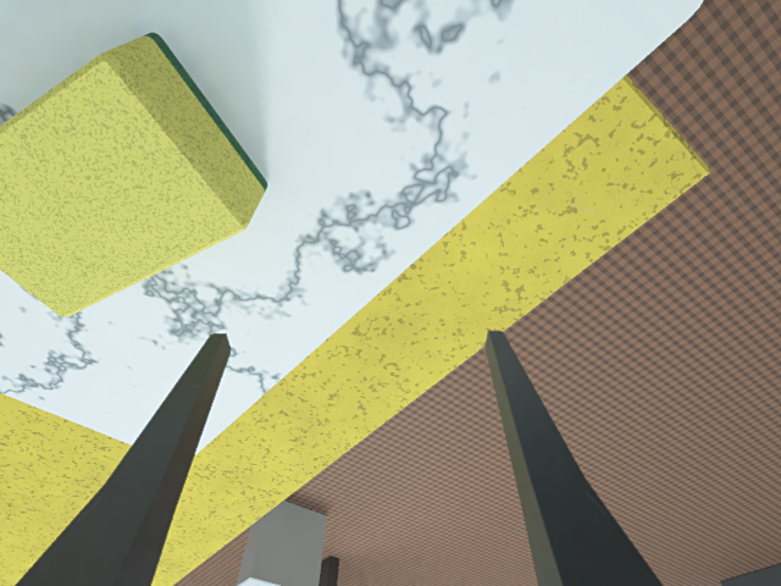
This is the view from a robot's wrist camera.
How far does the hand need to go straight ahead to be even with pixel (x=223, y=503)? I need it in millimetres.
104 mm.
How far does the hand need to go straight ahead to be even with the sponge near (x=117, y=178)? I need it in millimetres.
58 mm.
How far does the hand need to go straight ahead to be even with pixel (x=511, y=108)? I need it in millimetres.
93 mm.
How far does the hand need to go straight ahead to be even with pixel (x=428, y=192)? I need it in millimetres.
95 mm.
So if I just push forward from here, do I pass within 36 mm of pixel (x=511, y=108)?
No.
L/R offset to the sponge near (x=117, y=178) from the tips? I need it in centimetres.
9.2 cm to the left.
